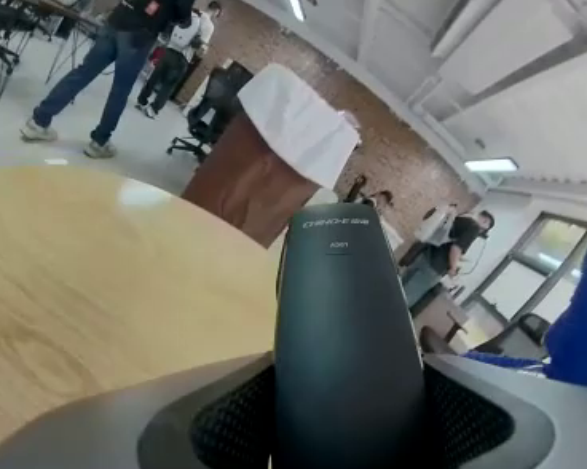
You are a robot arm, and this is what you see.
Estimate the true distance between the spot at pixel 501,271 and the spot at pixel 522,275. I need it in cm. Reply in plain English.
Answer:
They're about 37 centimeters apart.
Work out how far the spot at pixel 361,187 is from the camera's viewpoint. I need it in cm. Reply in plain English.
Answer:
That's 316 centimeters.
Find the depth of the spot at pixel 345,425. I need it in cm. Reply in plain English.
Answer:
Looks like 7 centimeters.
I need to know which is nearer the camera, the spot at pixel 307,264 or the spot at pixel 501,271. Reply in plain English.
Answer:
That would be the spot at pixel 307,264.
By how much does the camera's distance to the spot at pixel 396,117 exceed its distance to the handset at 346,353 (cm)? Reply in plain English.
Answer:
Just about 348 centimeters.
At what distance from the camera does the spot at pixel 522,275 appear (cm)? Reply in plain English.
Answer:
Depth: 217 centimeters.
